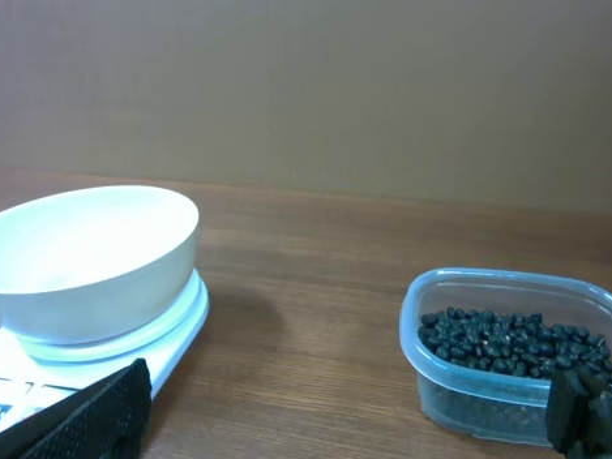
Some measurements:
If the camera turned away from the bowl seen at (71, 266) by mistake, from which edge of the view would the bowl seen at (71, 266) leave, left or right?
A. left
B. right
A.
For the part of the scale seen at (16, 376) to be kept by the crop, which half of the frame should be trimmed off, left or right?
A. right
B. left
A.
